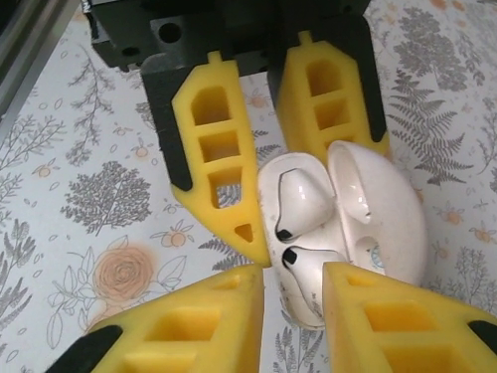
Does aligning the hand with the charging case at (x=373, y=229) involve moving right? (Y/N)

Y

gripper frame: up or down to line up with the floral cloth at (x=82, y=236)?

down

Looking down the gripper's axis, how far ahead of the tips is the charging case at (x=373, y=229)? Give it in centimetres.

about 0.5 cm

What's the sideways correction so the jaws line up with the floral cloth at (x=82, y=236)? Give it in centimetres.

left: 15.0 cm

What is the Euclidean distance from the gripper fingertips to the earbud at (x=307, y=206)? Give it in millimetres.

about 18 mm

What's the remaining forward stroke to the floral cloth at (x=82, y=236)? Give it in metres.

about 0.153 m

